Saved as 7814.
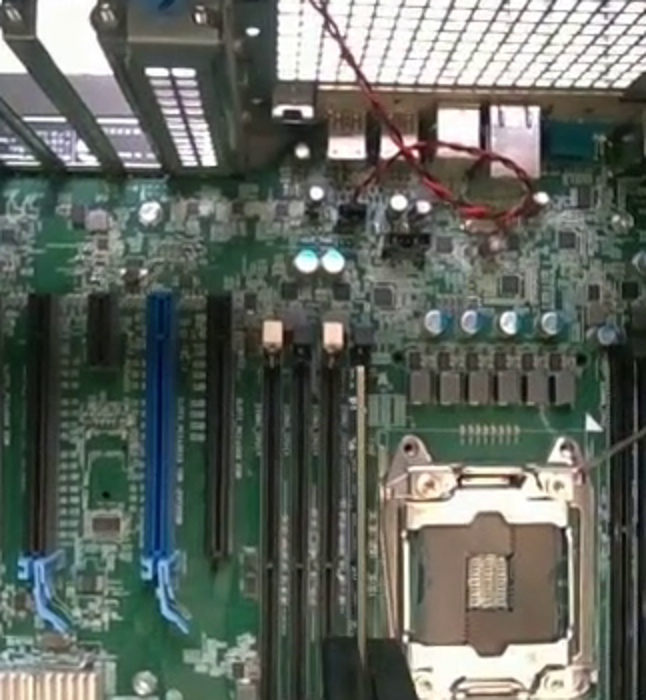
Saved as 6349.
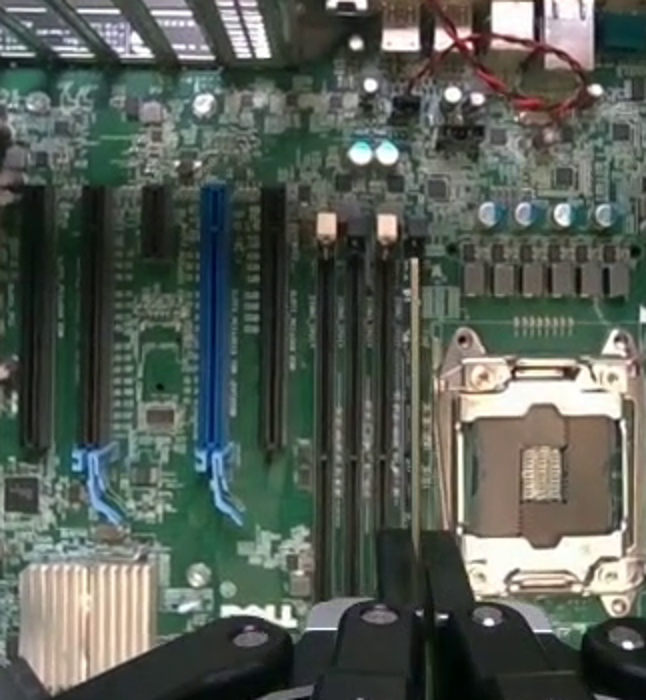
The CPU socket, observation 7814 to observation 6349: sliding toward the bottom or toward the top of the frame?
toward the top

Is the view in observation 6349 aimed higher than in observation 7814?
no

